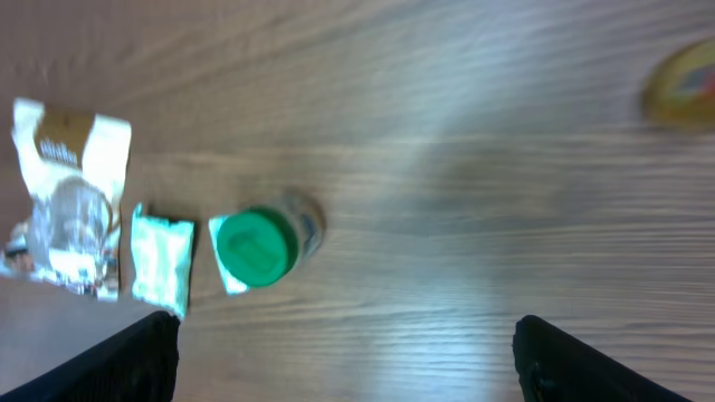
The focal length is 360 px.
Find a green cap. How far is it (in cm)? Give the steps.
Pixel: (257, 239)
Edges: (227, 268), (289, 222)
Size in pixels = √((289 − 227)² + (268 − 222)²) = 77 px
Physical size ≈ 6.5 cm
Depth = focal length × physical size / size in pixels = 360 × 6.5 / 77 = 30.4 cm
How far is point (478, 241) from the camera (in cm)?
32.5
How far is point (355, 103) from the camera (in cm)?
33.1
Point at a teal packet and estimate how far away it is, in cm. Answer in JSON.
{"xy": [162, 238], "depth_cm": 39.5}
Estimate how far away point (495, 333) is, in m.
0.337
